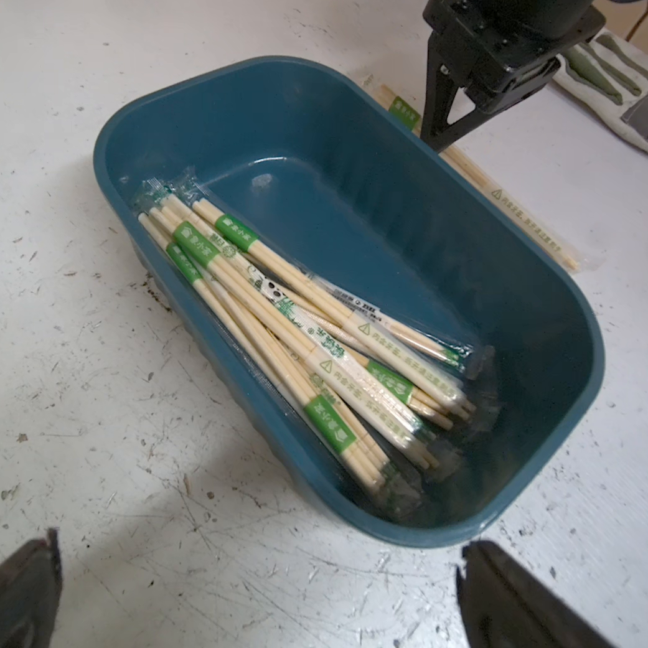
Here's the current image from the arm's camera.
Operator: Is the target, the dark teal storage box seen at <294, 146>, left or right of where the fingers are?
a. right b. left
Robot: a
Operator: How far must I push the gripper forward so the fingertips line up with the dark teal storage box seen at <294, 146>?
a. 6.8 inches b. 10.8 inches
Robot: b
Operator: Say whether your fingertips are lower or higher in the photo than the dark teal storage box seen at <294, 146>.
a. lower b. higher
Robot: a
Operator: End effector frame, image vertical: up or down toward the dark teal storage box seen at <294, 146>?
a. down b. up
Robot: b
